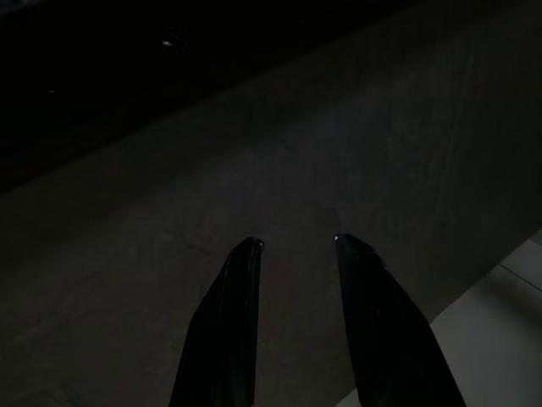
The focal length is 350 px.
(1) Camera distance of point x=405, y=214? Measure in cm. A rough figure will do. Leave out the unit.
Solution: 43
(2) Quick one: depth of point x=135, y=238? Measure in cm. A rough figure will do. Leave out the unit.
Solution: 23
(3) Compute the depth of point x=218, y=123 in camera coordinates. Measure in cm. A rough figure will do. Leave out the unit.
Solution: 22
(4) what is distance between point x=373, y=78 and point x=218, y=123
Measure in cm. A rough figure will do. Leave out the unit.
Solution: 13
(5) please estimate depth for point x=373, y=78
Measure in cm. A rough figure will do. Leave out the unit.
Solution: 27
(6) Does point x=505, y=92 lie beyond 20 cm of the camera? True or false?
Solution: true
